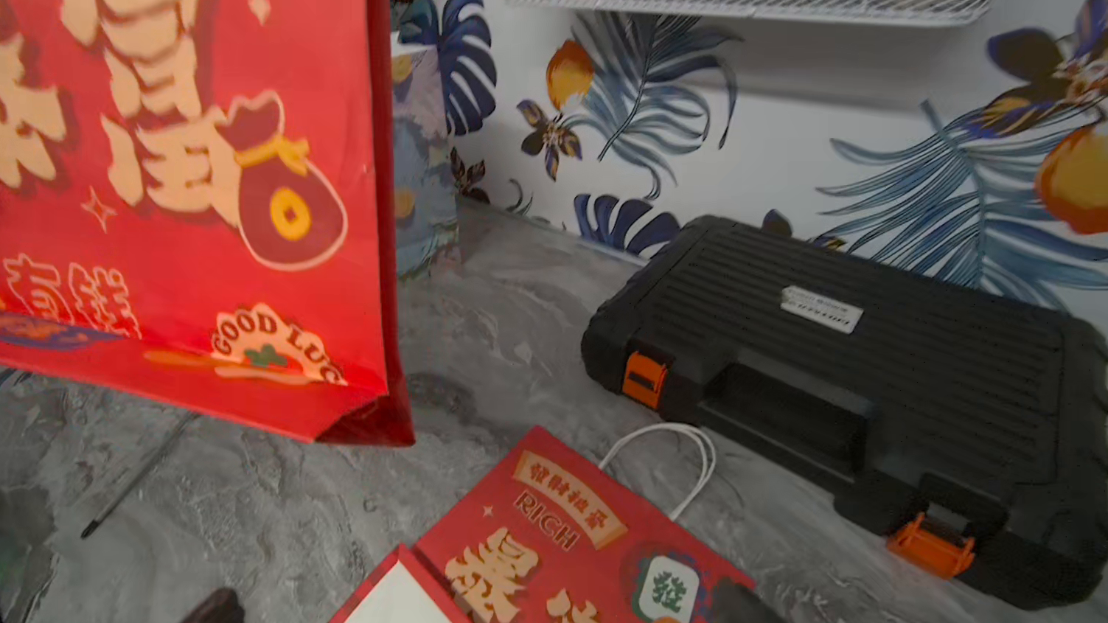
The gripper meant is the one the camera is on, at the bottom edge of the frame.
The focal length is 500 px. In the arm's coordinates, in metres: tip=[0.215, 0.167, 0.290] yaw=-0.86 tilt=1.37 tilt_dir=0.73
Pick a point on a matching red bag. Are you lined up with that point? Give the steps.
Matching red bag: at (148, 51)
Going straight down, the gripper lands: below the image
Offset right in the image ≈ -0.102 m
Offset up in the image ≈ 0.128 m
Image right, in the arm's axes = (cos(yaw), sin(yaw)) = (cos(-0.86), sin(-0.86)) = (0.652, -0.758)
Image up, in the arm's axes = (-sin(yaw), cos(yaw)) = (0.758, 0.652)
Move = offset right · image right + offset up · image up = -0.102 · (0.652, -0.758) + 0.128 · (0.758, 0.652) = (0.031, 0.161) m
Target = tip + move = (0.215, 0.167) + (0.031, 0.161) = (0.246, 0.328) m
Distance to move = √(0.031² + 0.161²) = 0.164 m
Lined up (within 0.02 m)? 0.164 ≥ 0.02, so no
